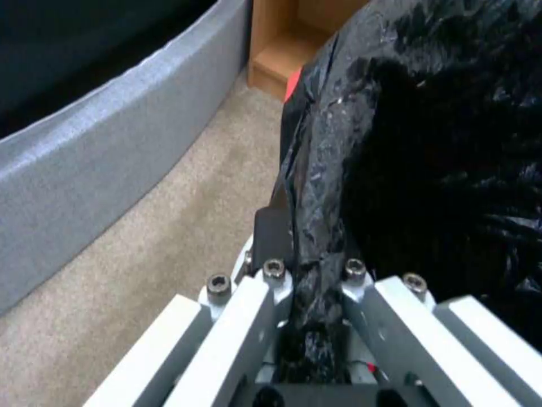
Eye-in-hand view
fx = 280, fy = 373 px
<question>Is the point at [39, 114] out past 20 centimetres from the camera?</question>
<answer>yes</answer>
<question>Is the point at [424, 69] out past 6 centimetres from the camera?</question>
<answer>yes</answer>
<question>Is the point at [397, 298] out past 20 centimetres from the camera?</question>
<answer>no</answer>
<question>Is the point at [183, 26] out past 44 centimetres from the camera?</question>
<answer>yes</answer>
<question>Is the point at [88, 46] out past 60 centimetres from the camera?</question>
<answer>no</answer>
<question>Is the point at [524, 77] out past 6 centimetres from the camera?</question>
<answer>yes</answer>
